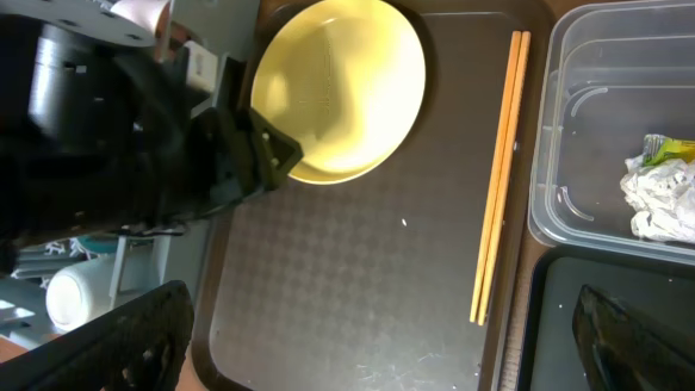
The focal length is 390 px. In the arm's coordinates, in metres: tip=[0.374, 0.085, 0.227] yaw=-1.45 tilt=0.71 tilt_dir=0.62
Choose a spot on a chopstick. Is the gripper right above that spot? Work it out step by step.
Chopstick: at (515, 75)
Where the gripper would land: (490, 268)
Offset right in the image ≈ 0.027 m
Offset up in the image ≈ 0.154 m
Image right, in the arm's axes = (cos(yaw), sin(yaw)) = (cos(-1.45), sin(-1.45)) = (0.121, -0.993)
Image up, in the arm's axes = (-sin(yaw), cos(yaw)) = (0.993, 0.121)
Move = offset right * image right + offset up * image up = 0.027 * (0.121, -0.993) + 0.154 * (0.993, 0.121) = (0.156, -0.008) m
Goal = tip + move = (0.374, 0.085) + (0.156, -0.008) = (0.530, 0.077) m
Length of the move = sqrt(0.156^2 + (-0.008)^2) = 0.156 m
Lined up (within 0.02 m)? 0.156 >= 0.02, so no
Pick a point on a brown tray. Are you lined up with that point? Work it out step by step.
Brown tray: at (335, 297)
Where the gripper would land: (490, 268)
Offset right in the image ≈ -0.138 m
Offset up in the image ≈ -0.030 m
Image right, in the arm's axes = (cos(yaw), sin(yaw)) = (cos(-1.45), sin(-1.45)) = (0.121, -0.993)
Image up, in the arm's axes = (-sin(yaw), cos(yaw)) = (0.993, 0.121)
Move = offset right * image right + offset up * image up = -0.138 * (0.121, -0.993) + (-0.030) * (0.993, 0.121) = (-0.046, 0.133) m
Goal = tip + move = (0.374, 0.085) + (-0.046, 0.133) = (0.328, 0.218) m
Length of the move = sqrt((-0.046)^2 + 0.133^2) = 0.141 m
Lined up (within 0.02 m)? 0.141 >= 0.02, so no
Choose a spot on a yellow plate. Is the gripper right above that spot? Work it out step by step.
Yellow plate: at (337, 91)
Where the gripper would land: (490, 268)
Offset right in the image ≈ -0.139 m
Offset up in the image ≈ 0.166 m
Image right, in the arm's axes = (cos(yaw), sin(yaw)) = (cos(-1.45), sin(-1.45)) = (0.121, -0.993)
Image up, in the arm's axes = (-sin(yaw), cos(yaw)) = (0.993, 0.121)
Move = offset right * image right + offset up * image up = -0.139 * (0.121, -0.993) + 0.166 * (0.993, 0.121) = (0.148, 0.158) m
Goal = tip + move = (0.374, 0.085) + (0.148, 0.158) = (0.522, 0.243) m
Length of the move = sqrt(0.148^2 + 0.158^2) = 0.216 m
Lined up (within 0.02 m)? 0.216 >= 0.02, so no
